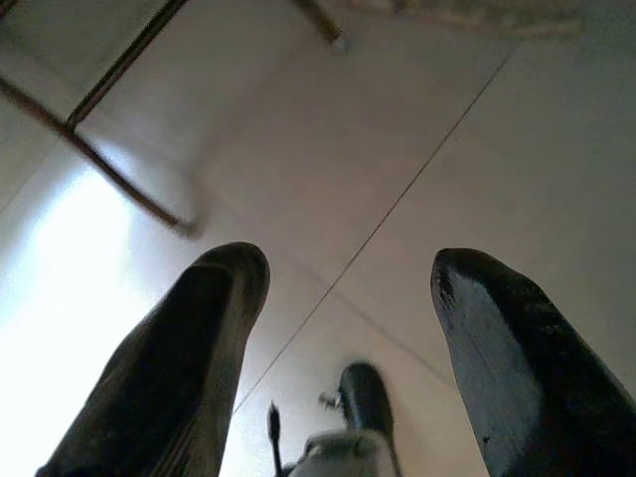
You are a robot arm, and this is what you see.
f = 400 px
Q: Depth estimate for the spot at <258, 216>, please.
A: about 68.6 centimetres
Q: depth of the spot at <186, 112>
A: about 79.4 centimetres
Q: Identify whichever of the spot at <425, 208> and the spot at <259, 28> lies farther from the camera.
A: the spot at <259, 28>
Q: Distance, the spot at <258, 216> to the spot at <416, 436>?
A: about 42.5 centimetres
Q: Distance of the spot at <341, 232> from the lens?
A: about 66.1 centimetres
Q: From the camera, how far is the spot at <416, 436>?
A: about 59.8 centimetres
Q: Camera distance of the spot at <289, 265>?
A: about 66.3 centimetres
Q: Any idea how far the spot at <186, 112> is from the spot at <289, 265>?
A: about 38.7 centimetres
